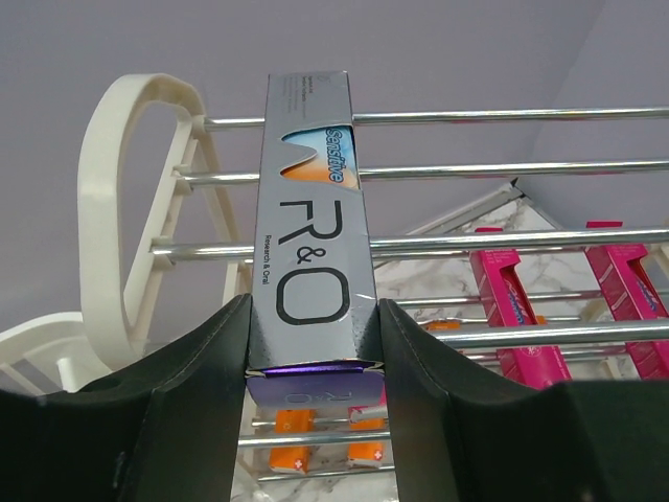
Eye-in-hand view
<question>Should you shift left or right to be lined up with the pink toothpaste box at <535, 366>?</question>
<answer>right</answer>
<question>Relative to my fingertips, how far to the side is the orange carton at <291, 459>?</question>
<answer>41 millimeters to the left</answer>
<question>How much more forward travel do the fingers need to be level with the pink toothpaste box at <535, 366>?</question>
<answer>52 millimeters</answer>
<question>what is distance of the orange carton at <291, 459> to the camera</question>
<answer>417 millimeters</answer>
